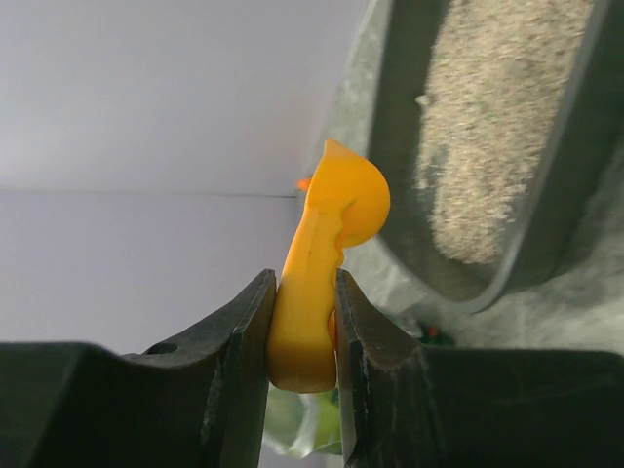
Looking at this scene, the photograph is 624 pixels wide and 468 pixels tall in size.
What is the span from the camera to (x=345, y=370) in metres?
0.084

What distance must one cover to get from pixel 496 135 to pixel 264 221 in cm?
80.6

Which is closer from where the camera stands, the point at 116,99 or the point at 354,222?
the point at 354,222

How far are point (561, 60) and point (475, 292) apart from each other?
0.571ft

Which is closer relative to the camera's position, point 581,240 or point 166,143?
point 581,240

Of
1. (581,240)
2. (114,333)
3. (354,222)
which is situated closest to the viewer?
(354,222)

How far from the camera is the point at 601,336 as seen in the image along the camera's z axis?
239mm

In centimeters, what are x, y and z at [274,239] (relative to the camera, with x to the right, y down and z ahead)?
(-12.3, 2.1, 104.9)

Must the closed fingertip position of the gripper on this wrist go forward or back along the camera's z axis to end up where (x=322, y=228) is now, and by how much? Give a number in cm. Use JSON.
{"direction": "forward", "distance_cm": 1.9}

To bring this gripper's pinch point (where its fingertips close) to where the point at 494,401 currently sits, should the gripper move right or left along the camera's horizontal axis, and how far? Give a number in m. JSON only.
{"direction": "right", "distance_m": 0.020}

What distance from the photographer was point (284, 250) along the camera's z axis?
1.041 m

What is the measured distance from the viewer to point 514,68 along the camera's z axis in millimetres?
303

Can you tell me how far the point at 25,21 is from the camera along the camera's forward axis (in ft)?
1.890

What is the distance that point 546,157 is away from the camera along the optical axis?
206mm

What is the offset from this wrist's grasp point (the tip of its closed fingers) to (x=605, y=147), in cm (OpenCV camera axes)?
(17.6, -6.8, 7.6)

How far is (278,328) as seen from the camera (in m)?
0.126

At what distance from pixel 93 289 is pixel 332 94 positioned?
695 mm

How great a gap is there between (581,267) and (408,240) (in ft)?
0.564

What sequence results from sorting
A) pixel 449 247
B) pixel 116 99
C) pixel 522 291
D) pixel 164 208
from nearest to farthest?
pixel 522 291
pixel 449 247
pixel 116 99
pixel 164 208

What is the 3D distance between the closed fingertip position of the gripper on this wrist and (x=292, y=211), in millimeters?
962

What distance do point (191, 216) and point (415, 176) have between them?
0.727 m

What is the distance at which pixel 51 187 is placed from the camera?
92.9cm

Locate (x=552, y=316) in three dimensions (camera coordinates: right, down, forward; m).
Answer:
(0.167, 0.061, 0.273)

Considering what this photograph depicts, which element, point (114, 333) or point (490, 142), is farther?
point (114, 333)

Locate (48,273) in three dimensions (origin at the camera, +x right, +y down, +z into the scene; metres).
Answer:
(-0.618, 0.095, 0.864)

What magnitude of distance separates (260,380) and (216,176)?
951 millimetres

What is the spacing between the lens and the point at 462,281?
0.324m
